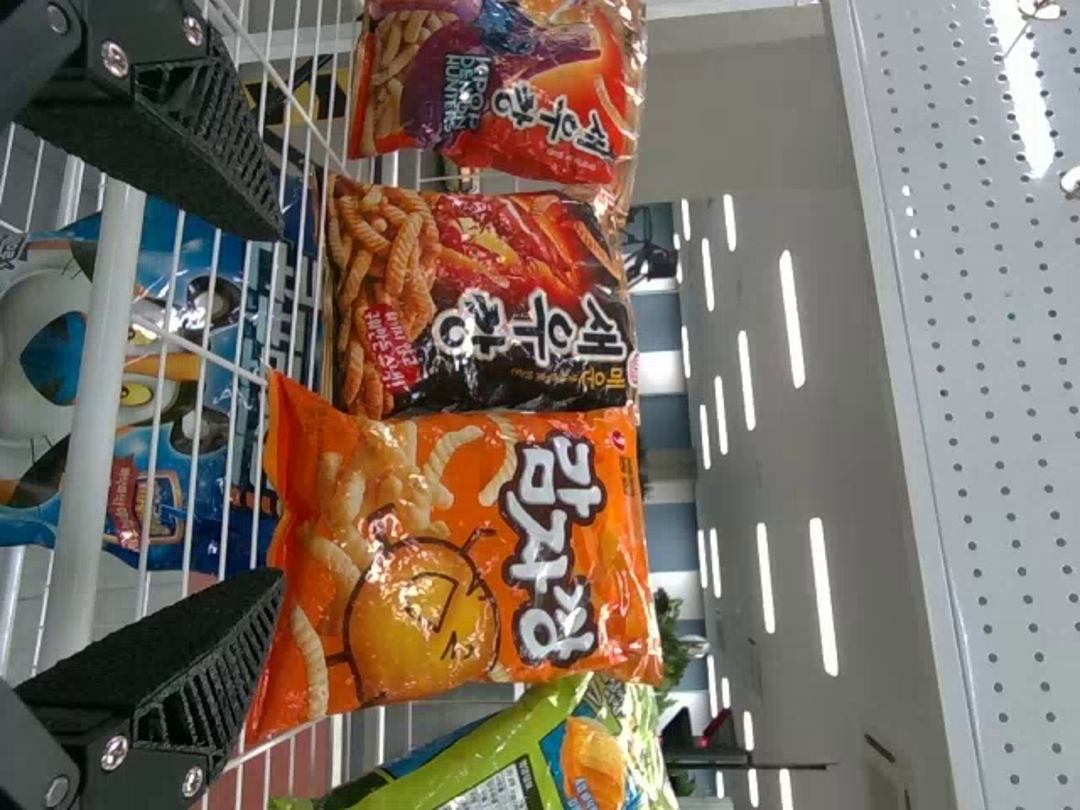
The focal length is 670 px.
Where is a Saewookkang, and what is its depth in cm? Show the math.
Position in the image: (507, 93)
Edge pixels: (355, 82), (643, 94)
Apparent size = √((643 − 355)² + (94 − 82)²) = 288 px
Real size ≈ 20.6 cm
Depth = focal length × real size ÷ apparent size = 670 × 20.6 ÷ 288 = 47.9 cm
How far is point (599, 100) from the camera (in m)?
0.464
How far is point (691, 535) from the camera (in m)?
6.642
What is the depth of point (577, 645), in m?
0.343
